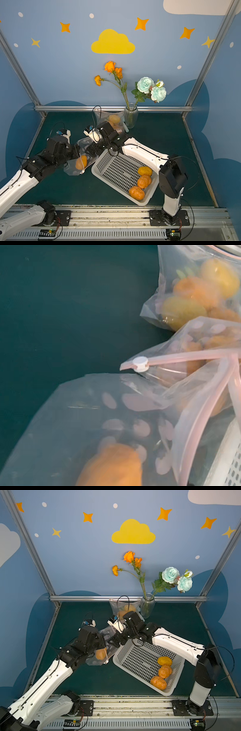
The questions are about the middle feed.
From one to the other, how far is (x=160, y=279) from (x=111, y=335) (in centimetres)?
13.9

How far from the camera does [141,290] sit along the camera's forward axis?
1.265 feet

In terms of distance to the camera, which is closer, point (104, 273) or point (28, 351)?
point (28, 351)

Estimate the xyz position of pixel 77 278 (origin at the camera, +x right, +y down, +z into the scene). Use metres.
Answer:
(-0.063, -0.134, 0.375)

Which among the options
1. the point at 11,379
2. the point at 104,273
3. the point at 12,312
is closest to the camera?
the point at 11,379

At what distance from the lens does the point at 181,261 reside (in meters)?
0.346

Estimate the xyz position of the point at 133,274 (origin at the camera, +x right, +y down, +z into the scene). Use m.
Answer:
(0.027, -0.160, 0.395)

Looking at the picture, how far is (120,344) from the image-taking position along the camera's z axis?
344 millimetres

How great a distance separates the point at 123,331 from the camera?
0.353 meters

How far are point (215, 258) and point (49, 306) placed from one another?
28.9cm

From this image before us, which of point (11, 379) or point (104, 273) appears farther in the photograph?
point (104, 273)

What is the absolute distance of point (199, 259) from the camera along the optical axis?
33.9 centimetres

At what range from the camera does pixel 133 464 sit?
259 mm

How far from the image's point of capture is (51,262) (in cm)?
37.8

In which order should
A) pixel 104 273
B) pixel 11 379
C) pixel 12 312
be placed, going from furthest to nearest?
1. pixel 104 273
2. pixel 12 312
3. pixel 11 379

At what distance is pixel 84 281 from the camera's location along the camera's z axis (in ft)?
1.229

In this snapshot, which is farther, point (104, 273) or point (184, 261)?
point (104, 273)

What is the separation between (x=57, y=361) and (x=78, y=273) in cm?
15.1

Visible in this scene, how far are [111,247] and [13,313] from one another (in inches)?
7.93

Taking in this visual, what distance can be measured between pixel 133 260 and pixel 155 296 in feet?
0.324

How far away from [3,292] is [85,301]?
104 mm

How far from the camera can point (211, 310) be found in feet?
1.041

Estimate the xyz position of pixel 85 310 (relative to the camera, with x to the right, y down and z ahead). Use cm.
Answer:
(-5.0, -8.3, 35.7)
